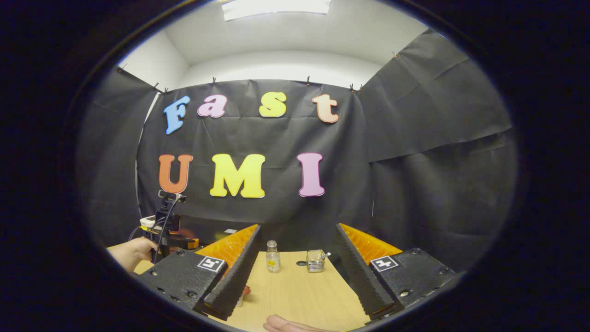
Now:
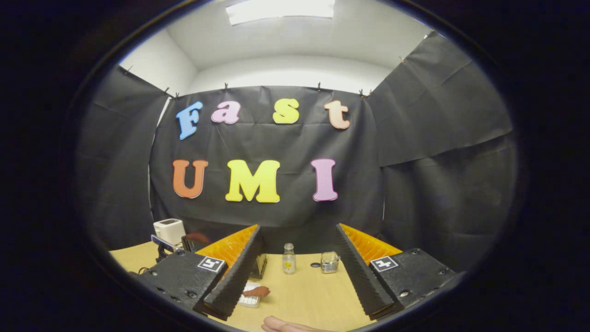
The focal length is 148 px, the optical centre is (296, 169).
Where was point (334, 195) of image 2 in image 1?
[321, 191]
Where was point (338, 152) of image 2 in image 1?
[326, 147]
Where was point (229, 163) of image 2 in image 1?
[214, 157]
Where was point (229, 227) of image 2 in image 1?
[215, 223]
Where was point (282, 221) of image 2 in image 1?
[267, 217]
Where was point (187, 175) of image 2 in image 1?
[173, 170]
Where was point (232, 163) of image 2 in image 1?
[216, 157]
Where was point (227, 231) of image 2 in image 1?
[214, 228]
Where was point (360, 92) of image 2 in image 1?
[351, 86]
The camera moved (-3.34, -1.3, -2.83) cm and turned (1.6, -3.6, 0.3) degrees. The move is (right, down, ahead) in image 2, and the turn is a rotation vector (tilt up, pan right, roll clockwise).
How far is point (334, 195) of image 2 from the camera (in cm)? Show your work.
Match in image 1: (321, 191)
Lens distortion: small
Corrected for the turn = (321, 191) rotated by (-1.6, 3.6, -0.3) degrees = (331, 195)
Disparity in x = 331 - 334 = -3 px, too small to triangulate
Estimated depth: about 91.3 cm
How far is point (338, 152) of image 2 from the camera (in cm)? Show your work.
Match in image 1: (326, 147)
Lens distortion: small
Corrected for the turn = (326, 147) rotated by (-1.6, 3.6, -0.3) degrees = (336, 151)
Disparity in x = 336 - 338 = -2 px, too small to triangulate
Estimated depth: about 96.2 cm
